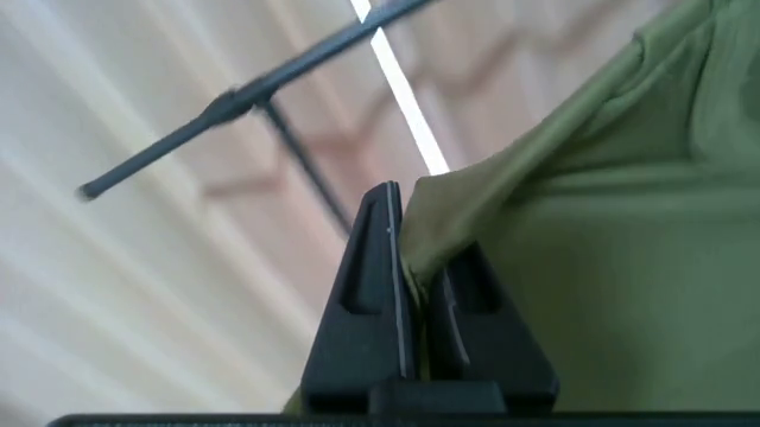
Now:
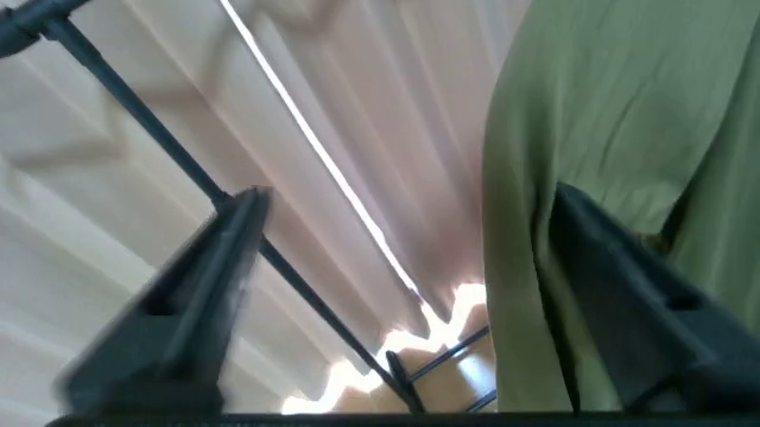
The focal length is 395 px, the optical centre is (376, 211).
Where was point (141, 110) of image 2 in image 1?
[309, 170]
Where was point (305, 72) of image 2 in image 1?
[453, 134]
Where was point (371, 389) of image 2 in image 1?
out of view
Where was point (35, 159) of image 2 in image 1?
[219, 189]
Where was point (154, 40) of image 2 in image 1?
[324, 98]
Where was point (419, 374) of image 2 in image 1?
out of view
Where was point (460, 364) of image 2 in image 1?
out of view
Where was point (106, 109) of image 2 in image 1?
[276, 152]
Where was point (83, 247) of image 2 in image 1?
[239, 262]
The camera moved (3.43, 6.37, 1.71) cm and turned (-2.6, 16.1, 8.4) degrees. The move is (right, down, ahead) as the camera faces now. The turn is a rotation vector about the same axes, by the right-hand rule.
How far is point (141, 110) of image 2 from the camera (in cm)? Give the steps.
Match in image 1: (309, 170)
Lens distortion: small
Without the rotation = (309, 170) rotated by (2.6, -16.1, -8.4) degrees = (178, 167)
Shift in y = 167 - 110 = 57 px
Pixels from centre = 167 - 211 = -44 px
Depth = (focal length * move down - pixels from centre * move ahead) / shift = (395 * 6.37 - (-44) * 1.71) / 57 = (2516.15 - (-75.24)) / 57 = 2591.39 / 57 = 45.5 cm
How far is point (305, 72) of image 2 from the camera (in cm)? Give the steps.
Match in image 1: (453, 134)
Lens distortion: small
Without the rotation = (453, 134) rotated by (2.6, -16.1, -8.4) degrees = (328, 114)
Shift in y = 114 - 72 = 42 px
Pixels from centre = 114 - 211 = -97 px
Depth = (focal length * move down - pixels from centre * move ahead) / shift = (395 * 6.37 - (-97) * 1.71) / 42 = (2516.15 - (-165.87)) / 42 = 2682.02 / 42 = 63.9 cm
